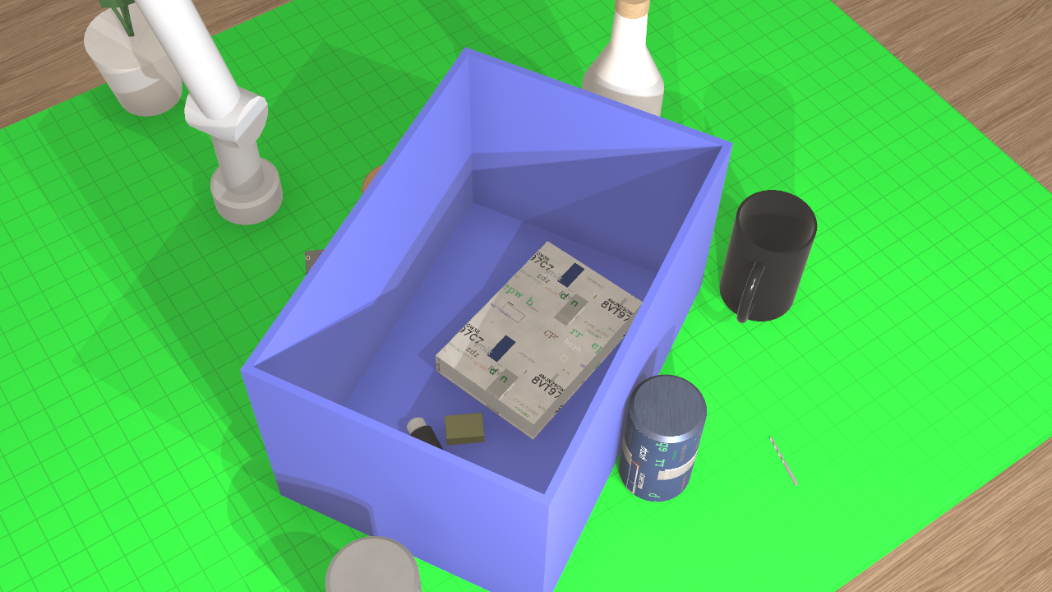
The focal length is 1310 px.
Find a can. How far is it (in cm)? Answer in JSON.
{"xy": [662, 437], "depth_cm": 108.5}
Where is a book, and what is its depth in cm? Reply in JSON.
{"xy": [538, 339], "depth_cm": 124.0}
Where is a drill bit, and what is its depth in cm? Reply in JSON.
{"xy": [784, 463], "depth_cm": 120.4}
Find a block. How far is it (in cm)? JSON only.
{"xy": [464, 428], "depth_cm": 120.4}
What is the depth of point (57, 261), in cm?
132.3
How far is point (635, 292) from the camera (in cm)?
130.8
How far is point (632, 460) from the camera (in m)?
1.14
